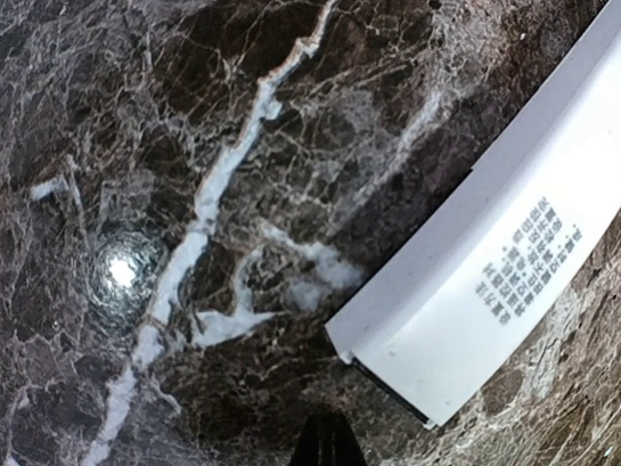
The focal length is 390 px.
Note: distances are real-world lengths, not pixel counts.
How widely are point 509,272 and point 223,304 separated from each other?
62 millimetres

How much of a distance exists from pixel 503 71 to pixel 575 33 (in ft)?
0.117

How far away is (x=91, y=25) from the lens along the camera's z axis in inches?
2.96

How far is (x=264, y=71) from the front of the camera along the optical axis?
8.2cm

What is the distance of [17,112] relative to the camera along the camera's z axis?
0.075 metres

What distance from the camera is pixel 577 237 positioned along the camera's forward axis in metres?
0.070

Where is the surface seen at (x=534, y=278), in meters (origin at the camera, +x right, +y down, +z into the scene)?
(0.045, 0.009, 0.069)

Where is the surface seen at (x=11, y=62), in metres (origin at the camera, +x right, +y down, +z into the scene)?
(-0.077, -0.043, 0.073)

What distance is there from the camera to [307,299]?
0.090 m

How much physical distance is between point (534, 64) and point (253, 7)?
0.077 meters

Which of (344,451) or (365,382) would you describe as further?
(365,382)

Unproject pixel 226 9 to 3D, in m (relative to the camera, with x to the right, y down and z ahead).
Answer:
(-0.020, -0.051, 0.079)

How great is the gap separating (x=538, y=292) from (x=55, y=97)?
117 mm

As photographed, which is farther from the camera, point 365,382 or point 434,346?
point 365,382

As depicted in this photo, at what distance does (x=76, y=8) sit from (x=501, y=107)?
0.112m

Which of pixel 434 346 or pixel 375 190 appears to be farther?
pixel 375 190

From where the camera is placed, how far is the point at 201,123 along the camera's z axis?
82 mm

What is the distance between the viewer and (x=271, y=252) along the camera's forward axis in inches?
3.46

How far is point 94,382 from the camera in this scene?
87mm

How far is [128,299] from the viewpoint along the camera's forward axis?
0.280 feet

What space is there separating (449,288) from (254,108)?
5.5cm
